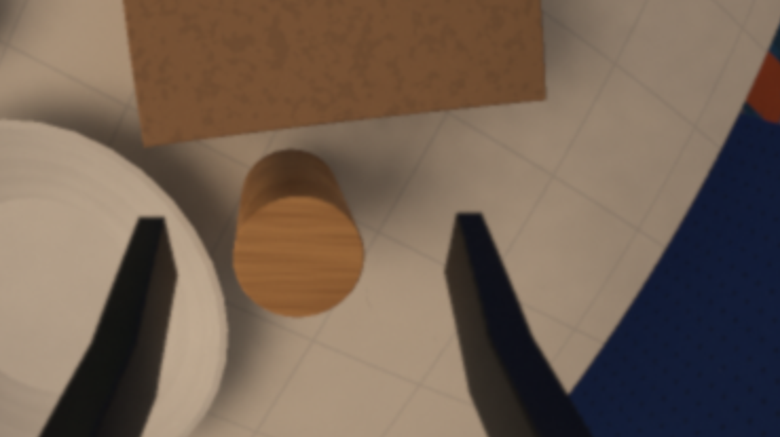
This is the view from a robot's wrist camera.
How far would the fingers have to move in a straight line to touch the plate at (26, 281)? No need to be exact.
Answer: Approximately 200 mm.
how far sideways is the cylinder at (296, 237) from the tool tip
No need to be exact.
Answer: 4 mm left.
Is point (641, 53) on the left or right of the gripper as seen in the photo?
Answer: Right.
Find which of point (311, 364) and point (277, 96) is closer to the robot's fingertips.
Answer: Point (277, 96).
